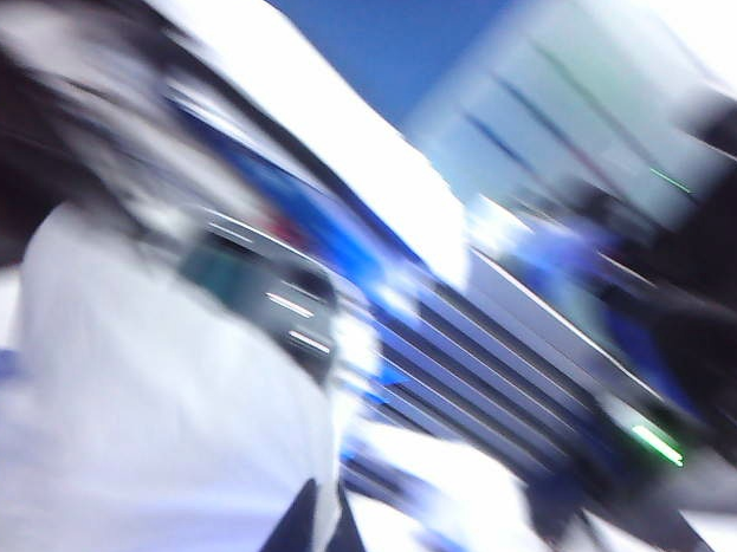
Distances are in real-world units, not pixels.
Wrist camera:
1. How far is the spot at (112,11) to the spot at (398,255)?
31.4 centimeters
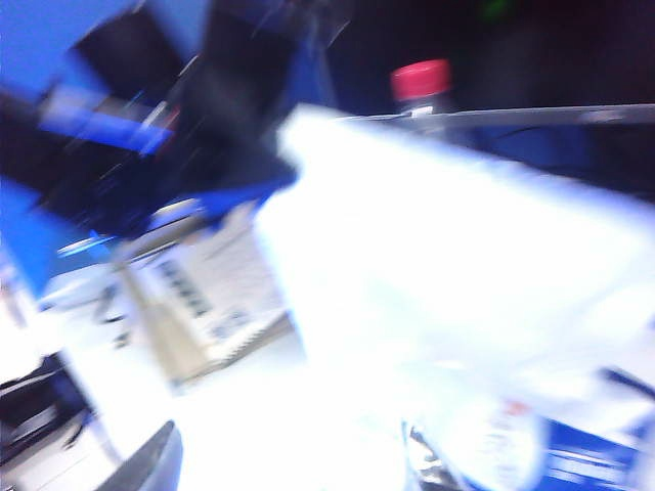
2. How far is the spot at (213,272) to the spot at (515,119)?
32.5 centimeters
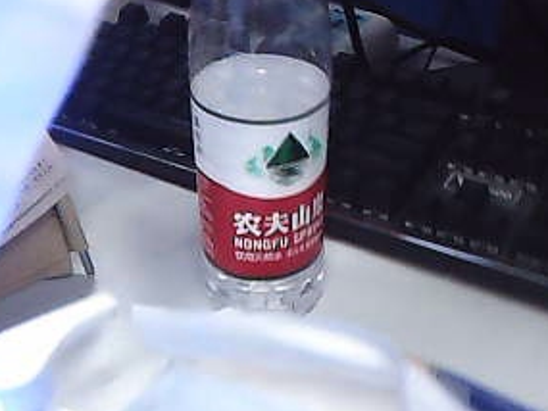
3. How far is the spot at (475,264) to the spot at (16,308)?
24.6 centimeters
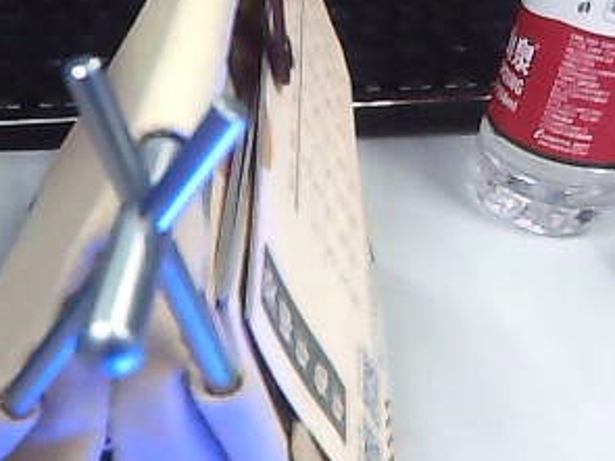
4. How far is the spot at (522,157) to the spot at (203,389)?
27.6 centimeters
